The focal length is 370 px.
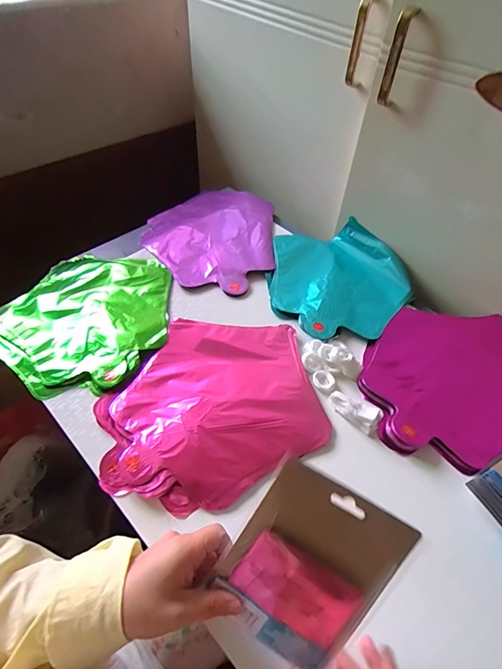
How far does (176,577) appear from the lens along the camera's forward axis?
29.1 centimetres

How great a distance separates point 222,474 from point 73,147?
106.2 centimetres

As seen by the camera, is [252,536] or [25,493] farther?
[25,493]

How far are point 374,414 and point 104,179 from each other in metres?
0.964

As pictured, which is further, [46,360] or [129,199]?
[129,199]

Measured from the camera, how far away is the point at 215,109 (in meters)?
1.016

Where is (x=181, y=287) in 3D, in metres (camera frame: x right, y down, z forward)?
(-0.109, -0.073, 0.585)

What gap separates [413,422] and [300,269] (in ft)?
0.984

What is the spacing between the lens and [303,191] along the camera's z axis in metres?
1.406

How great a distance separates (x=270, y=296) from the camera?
1.907 ft

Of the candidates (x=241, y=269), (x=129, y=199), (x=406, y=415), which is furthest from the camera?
(x=129, y=199)

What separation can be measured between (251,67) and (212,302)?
834 mm

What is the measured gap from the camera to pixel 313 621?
29.6 cm

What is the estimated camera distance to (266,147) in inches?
48.45

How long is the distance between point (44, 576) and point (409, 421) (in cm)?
39.5

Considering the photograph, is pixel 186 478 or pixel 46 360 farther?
pixel 46 360

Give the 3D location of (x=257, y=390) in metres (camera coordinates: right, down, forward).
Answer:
(0.008, 0.070, 0.465)

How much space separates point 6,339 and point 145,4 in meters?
0.857

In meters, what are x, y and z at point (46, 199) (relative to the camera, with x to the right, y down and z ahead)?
(-0.541, -0.358, 0.983)

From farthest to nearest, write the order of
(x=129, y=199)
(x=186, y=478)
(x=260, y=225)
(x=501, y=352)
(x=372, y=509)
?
1. (x=129, y=199)
2. (x=260, y=225)
3. (x=501, y=352)
4. (x=186, y=478)
5. (x=372, y=509)

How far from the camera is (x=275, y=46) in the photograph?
1.049m

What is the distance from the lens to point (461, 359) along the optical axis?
51.2 cm

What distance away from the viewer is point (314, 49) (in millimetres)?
1142
